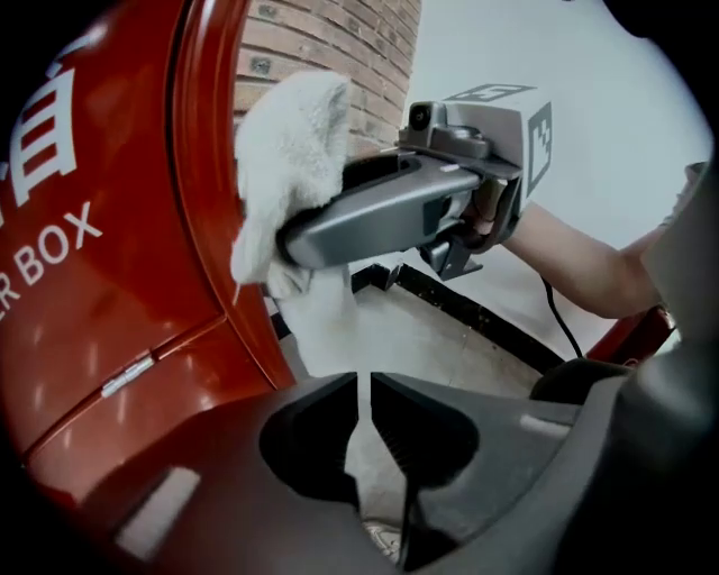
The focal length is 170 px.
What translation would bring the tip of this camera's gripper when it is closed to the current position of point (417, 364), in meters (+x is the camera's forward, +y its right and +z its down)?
(0.294, 0.133, 0.139)

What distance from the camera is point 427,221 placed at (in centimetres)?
9.3

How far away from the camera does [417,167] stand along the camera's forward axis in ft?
0.316

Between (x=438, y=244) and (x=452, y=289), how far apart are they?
1.511 ft

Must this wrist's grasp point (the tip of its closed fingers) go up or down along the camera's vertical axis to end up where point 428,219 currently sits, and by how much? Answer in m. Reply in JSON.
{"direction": "up", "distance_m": 0.095}

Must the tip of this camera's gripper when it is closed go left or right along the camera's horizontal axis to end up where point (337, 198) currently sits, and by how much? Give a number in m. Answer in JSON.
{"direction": "left", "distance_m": 0.022}

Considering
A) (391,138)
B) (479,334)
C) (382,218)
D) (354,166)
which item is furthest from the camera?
(479,334)

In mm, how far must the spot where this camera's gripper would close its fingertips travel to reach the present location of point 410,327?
417

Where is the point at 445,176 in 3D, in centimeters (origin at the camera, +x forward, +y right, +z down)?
(8.4, 4.9, -6.7)

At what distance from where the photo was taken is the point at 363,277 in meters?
0.578

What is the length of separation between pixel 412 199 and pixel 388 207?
0.55 inches

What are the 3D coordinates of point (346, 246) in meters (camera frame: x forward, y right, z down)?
(0.094, -0.009, -0.025)

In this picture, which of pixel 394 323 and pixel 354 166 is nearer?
pixel 354 166

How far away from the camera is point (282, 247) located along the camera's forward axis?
0.306ft

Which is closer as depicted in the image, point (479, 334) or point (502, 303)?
point (502, 303)

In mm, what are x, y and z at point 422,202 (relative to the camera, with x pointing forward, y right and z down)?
(83, 33, -47)

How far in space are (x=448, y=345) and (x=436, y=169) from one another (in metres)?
0.492

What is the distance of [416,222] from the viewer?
0.302 feet

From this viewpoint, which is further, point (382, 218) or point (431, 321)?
point (431, 321)

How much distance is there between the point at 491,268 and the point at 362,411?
503 millimetres

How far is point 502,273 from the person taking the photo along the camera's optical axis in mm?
407

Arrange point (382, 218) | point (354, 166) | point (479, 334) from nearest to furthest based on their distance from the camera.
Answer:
point (382, 218)
point (354, 166)
point (479, 334)

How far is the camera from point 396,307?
560 mm

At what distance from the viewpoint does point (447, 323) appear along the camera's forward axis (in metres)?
0.528

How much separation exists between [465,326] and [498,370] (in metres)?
0.179

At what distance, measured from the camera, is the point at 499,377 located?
38.3cm

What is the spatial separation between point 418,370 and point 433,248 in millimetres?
360
